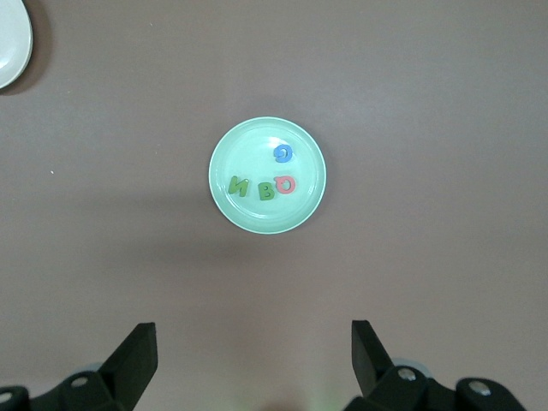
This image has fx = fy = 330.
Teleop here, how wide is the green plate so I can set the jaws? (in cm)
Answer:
~19.7 centimetres
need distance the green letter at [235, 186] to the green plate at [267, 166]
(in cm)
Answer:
~6.7 centimetres
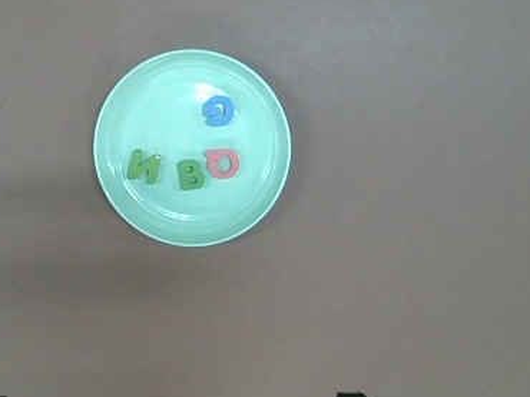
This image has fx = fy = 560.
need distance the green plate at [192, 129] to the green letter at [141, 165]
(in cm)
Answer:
~6.5 centimetres
